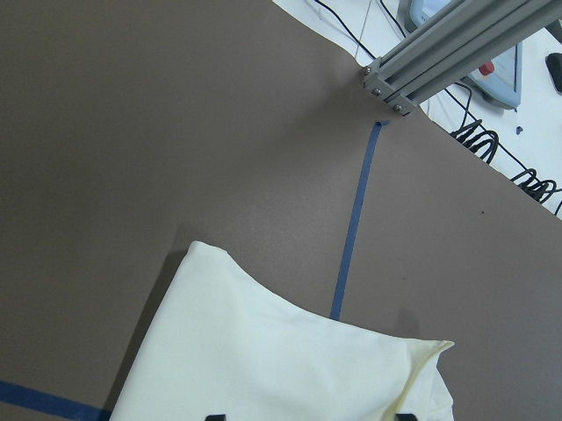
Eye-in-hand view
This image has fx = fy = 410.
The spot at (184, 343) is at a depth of eleven inches.
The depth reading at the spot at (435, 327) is sixteen inches.
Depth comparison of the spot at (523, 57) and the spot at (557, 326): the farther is the spot at (523, 57).
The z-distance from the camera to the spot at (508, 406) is seventeen inches.
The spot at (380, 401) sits fourteen inches from the camera.
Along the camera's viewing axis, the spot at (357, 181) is sixteen inches out.
